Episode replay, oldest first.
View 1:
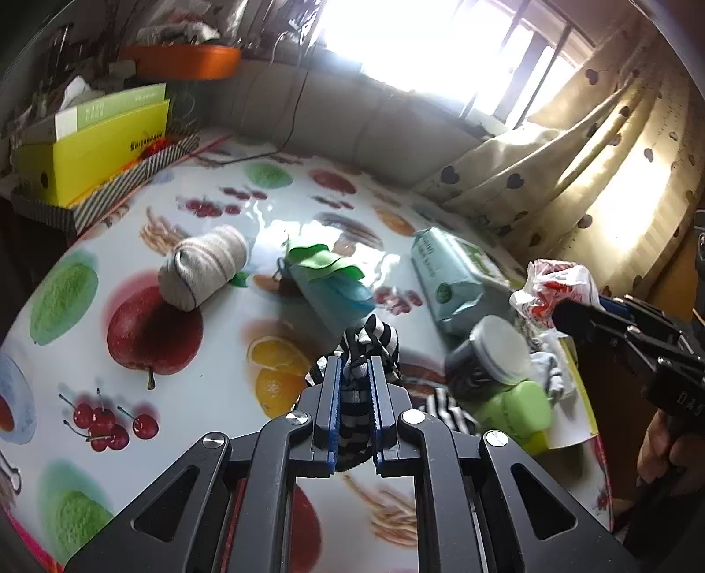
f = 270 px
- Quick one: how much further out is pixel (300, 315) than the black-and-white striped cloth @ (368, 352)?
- Estimated 106mm.
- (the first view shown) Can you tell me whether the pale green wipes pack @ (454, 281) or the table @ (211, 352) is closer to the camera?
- The table is closer to the camera.
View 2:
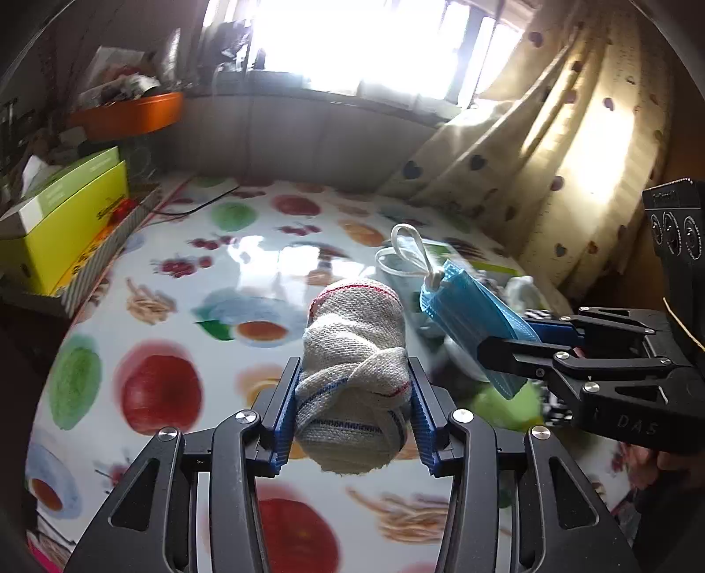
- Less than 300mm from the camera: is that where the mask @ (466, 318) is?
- yes
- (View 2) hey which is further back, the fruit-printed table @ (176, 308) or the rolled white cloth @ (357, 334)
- Farther: the fruit-printed table
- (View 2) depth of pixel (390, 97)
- About 525mm.
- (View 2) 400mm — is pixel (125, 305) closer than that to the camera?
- yes
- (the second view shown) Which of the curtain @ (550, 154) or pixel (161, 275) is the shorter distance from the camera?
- Pixel (161, 275) is closer.
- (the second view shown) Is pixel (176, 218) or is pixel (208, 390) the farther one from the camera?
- Pixel (176, 218) sits farther back.
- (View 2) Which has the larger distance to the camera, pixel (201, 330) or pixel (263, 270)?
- I'd go with pixel (263, 270).
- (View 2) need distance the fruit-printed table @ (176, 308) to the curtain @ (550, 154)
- Somewhere around 878mm.
